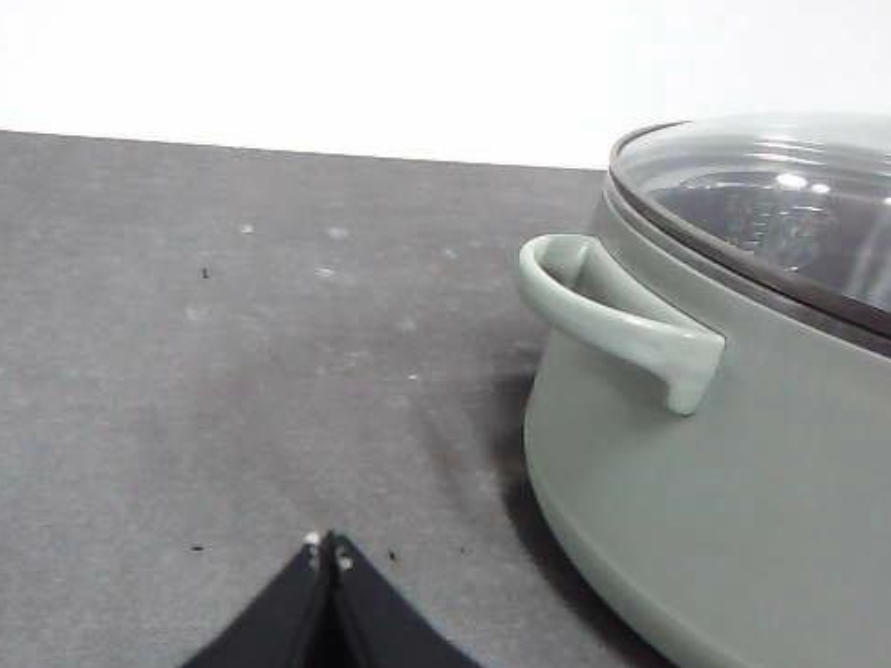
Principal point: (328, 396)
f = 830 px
What is the vector from the point where the gripper's fingertips close together to the lid? Camera axes: x right, y up, z backward. Unit: centimetres.
(17.9, 10.4, -19.3)
